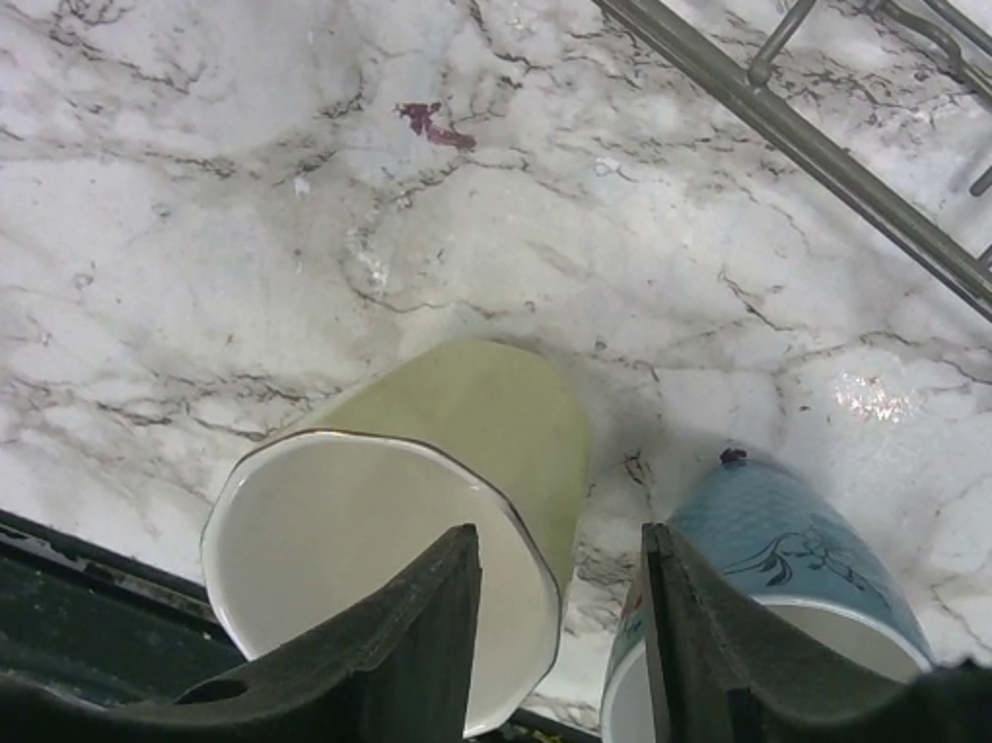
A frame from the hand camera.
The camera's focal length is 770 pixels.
Question: If the image were rotated 90 degrees clockwise, would the pale yellow mug @ (473, 434) be below or above the blue dotted mug @ (779, 545)?
Answer: above

Question: To tow the blue dotted mug @ (779, 545) toward the nearer side edge of the picture, do you pull it left?
Answer: no

